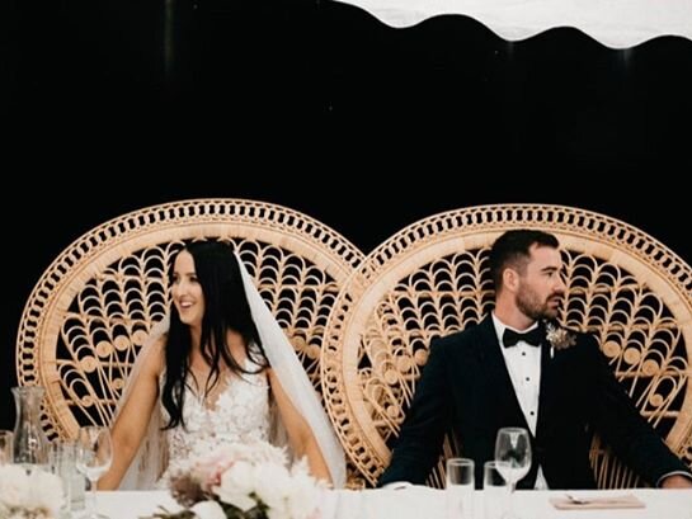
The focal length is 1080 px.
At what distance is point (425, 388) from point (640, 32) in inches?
50.7

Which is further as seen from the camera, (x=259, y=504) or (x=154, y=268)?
(x=154, y=268)

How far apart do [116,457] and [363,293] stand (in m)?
0.91

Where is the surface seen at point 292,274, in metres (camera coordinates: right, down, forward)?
(-0.18, 0.05, 3.67)

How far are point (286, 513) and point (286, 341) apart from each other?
166cm

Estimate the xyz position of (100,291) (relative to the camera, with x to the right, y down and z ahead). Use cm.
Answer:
(-78, 10, 344)

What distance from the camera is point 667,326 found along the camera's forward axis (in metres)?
3.41

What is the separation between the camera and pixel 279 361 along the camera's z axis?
3344 mm

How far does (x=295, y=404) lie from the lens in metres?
3.35

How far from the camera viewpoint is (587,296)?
345 cm

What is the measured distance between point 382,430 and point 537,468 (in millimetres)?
496

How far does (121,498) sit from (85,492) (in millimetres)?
147

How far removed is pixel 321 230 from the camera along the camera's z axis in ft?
11.4

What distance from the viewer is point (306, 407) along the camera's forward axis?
336cm

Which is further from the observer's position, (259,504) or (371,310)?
(371,310)

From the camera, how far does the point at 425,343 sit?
3428mm

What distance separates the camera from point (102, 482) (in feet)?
10.7

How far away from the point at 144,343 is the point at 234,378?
31 centimetres

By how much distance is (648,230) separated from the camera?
3629 millimetres

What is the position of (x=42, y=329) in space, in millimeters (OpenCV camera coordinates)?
(-946, 218, 3377)

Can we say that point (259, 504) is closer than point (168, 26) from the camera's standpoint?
Yes
